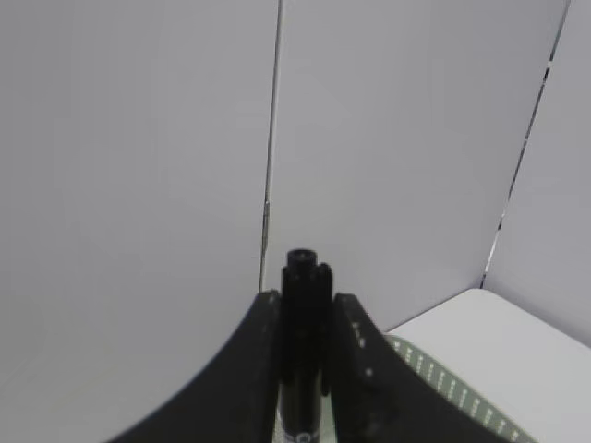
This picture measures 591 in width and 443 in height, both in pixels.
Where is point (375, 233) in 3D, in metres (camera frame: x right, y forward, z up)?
(0.084, 0.475, -0.029)

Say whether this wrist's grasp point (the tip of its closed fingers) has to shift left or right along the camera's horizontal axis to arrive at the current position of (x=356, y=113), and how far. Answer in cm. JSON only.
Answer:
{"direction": "right", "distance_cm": 5.2}

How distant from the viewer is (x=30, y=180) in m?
0.250

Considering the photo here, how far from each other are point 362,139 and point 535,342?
364 millimetres

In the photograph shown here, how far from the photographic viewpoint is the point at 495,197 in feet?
2.145

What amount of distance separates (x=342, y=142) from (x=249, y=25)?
134 millimetres

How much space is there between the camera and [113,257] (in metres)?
0.292

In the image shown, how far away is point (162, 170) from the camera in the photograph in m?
0.298

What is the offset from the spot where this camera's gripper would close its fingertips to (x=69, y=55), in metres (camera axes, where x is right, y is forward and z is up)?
(-0.122, 0.122, 0.111)

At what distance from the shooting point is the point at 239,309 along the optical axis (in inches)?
14.96

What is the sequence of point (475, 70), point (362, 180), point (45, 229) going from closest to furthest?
1. point (45, 229)
2. point (362, 180)
3. point (475, 70)

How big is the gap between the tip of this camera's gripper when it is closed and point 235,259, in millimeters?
242

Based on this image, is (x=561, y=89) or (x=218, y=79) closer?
(x=218, y=79)

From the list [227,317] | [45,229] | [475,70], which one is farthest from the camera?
[475,70]

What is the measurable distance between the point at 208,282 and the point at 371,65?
227mm

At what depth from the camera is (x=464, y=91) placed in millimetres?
503

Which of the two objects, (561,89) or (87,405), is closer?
(87,405)

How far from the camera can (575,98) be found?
1.994 feet

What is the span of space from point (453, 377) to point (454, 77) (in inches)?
11.72

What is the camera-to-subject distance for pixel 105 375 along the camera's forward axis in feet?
1.049

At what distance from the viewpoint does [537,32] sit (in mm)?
569

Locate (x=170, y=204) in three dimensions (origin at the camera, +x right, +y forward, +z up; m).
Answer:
(-0.085, 0.309, 0.001)

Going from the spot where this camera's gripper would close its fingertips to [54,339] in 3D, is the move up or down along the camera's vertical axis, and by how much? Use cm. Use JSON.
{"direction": "down", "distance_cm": 5.1}

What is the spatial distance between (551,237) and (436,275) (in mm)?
189

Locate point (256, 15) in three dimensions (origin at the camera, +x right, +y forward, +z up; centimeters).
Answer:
(-2.6, 30.5, 12.7)

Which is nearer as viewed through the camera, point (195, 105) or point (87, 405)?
point (195, 105)

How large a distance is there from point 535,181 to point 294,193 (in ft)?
1.470
